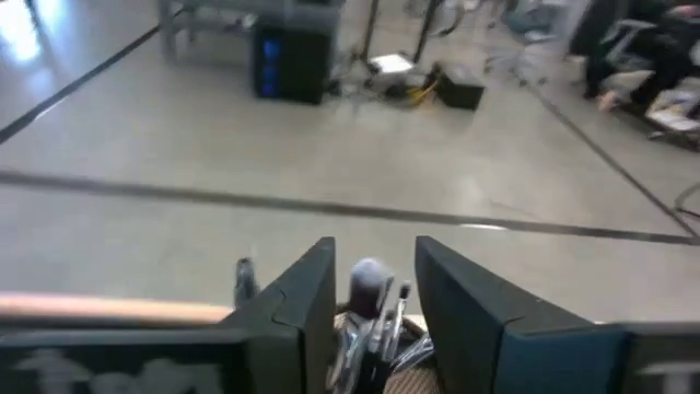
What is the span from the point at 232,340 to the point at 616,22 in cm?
432.4

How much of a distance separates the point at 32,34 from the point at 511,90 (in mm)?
3935

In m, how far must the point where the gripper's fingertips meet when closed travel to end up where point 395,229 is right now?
1.531

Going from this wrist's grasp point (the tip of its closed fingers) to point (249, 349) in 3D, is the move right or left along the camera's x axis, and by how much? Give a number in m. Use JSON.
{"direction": "left", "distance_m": 0.020}

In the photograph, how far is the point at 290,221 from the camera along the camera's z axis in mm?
1539

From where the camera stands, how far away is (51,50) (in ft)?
7.828

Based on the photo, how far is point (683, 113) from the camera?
9.761 ft

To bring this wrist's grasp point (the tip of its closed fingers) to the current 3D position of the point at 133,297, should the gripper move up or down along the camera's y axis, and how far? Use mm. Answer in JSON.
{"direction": "down", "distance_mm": 320}

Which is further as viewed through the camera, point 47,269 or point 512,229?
point 512,229

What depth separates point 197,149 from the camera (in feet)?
5.950

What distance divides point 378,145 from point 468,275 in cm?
213.3

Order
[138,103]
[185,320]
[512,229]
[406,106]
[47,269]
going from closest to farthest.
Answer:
[185,320] < [47,269] < [512,229] < [138,103] < [406,106]

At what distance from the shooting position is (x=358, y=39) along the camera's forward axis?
11.046 ft

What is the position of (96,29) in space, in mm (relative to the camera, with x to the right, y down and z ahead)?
(-2014, -1318, 2821)

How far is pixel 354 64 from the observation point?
3.114 metres

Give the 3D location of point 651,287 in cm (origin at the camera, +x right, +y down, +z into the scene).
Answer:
(138.4, 42.8, 160.0)

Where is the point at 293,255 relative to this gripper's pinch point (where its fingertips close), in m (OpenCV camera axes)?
(-0.223, 0.225, 1.289)

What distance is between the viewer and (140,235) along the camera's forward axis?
4.402ft

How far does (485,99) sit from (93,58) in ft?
9.921

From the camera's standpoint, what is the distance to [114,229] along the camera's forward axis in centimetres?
134.2

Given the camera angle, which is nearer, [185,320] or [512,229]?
[185,320]

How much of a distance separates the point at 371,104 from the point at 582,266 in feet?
5.472

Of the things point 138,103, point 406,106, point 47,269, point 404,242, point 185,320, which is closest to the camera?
point 185,320

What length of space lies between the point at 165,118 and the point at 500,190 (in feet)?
6.345

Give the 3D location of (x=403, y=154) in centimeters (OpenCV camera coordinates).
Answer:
(33.2, -23.1, 214.0)

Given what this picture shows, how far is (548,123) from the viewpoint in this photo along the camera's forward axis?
2.908 m
